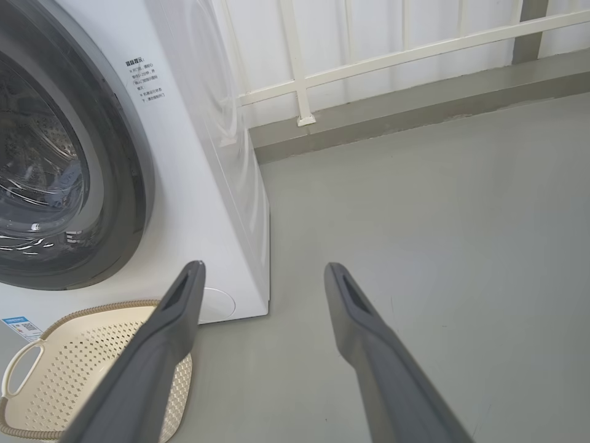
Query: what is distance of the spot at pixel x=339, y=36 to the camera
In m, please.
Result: 1.054 m.
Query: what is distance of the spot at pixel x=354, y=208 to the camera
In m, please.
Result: 0.799 m.
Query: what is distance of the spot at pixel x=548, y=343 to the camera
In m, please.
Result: 0.441 m.
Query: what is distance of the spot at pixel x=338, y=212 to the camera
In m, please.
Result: 0.803 m.
